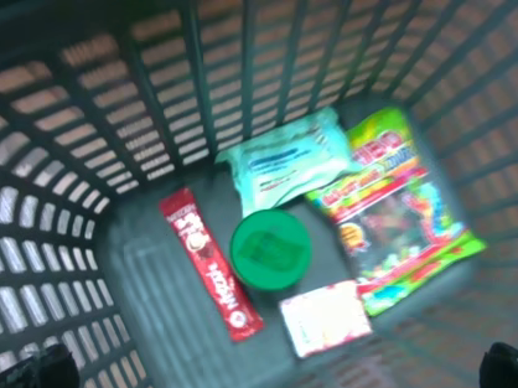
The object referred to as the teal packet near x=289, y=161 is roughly 12.0 centimetres long.
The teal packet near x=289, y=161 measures 7.1 centimetres across.
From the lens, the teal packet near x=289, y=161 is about 39.0 centimetres away.
